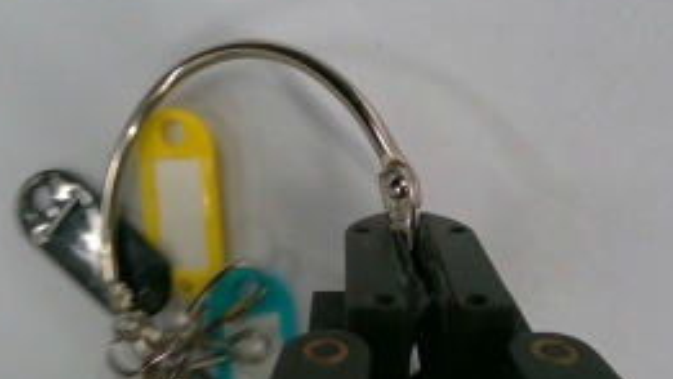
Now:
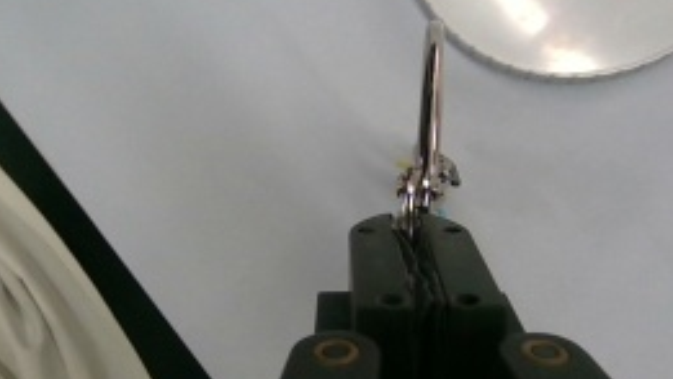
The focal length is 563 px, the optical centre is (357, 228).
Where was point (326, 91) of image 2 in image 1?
out of view
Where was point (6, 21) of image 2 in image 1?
out of view
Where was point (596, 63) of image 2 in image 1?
out of view
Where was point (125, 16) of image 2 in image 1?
out of view
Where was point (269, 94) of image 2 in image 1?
out of view
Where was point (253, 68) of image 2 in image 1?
out of view
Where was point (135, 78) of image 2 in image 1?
out of view
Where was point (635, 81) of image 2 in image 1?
out of view
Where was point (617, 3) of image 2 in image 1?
out of view
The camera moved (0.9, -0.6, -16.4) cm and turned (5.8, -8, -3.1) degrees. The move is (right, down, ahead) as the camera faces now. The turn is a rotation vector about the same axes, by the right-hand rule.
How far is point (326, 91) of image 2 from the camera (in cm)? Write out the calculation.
Match in image 1: out of view, so can't triangulate
Estimated depth ≈ 30.2 cm
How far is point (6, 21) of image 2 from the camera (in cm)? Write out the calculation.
Match in image 1: out of view, so can't triangulate
Estimated depth ≈ 33.8 cm
